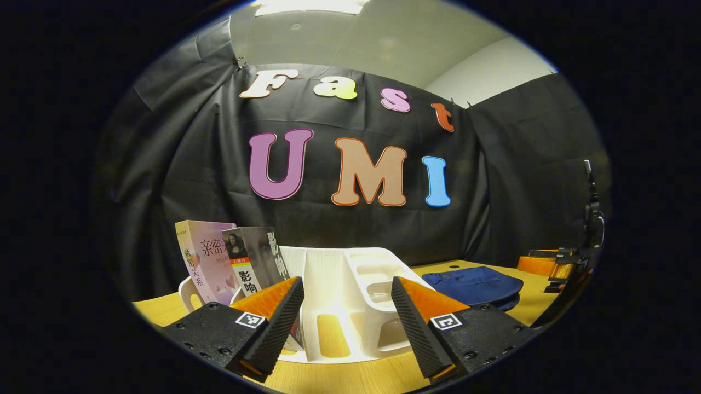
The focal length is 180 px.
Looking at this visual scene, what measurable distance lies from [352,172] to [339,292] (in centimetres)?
49.3

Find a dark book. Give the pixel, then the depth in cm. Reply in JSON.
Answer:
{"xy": [251, 256], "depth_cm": 15.9}

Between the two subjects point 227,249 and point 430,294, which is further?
point 227,249

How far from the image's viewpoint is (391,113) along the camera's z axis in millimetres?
770

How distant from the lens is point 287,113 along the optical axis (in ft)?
2.097

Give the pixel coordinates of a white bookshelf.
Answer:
[350, 296]

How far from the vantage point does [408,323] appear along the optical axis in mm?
77

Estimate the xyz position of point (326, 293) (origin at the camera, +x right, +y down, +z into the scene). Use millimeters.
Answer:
(-52, 233, 334)

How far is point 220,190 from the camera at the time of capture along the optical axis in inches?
23.37

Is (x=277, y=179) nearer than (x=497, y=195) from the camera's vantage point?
Yes

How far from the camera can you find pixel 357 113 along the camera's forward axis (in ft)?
2.334

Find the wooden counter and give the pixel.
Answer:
(350, 377)

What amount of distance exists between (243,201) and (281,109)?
1.559ft

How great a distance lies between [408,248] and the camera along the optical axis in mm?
765

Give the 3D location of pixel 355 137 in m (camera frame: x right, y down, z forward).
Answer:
(0.023, -0.300, 0.695)

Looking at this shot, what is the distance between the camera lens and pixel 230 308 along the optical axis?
2.42 inches

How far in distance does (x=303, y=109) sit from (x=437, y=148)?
2.322 ft

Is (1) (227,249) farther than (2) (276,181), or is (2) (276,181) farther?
(2) (276,181)

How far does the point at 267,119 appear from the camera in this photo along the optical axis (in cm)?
62.4

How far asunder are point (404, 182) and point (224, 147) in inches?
32.85

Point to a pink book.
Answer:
(205, 260)
